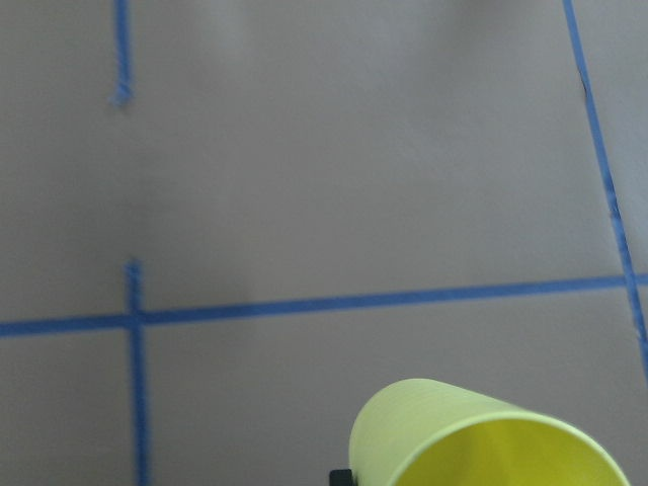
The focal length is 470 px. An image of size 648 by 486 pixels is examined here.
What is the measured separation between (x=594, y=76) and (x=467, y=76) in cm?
13.8

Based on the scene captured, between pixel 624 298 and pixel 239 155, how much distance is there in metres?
0.37

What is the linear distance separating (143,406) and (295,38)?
1.120ft

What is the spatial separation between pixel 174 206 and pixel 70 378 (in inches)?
5.95

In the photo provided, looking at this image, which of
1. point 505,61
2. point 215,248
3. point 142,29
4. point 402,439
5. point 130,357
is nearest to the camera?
point 402,439

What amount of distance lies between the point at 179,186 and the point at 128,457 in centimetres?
21.0

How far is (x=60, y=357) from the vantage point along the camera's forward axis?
34.9 cm

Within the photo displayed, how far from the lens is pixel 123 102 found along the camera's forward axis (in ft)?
1.31

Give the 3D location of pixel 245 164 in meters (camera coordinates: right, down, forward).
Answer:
(-0.068, -0.070, 0.405)

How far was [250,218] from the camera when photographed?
1.297 feet

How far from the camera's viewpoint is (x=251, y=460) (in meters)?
0.35

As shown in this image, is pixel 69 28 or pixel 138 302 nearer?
pixel 138 302

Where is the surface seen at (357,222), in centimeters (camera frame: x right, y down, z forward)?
(2.9, -2.1, 41.1)

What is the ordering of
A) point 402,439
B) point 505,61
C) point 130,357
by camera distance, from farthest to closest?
1. point 505,61
2. point 130,357
3. point 402,439

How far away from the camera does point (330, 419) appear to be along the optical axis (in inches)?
14.47

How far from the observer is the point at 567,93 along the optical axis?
18.33 inches

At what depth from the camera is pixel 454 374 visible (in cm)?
38.8

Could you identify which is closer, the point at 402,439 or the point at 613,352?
the point at 402,439

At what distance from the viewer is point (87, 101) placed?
1.301ft

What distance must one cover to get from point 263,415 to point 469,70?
0.37 meters

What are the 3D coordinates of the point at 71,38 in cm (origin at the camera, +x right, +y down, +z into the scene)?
(-21.9, -17.9, 40.6)

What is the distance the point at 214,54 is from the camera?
0.42 m
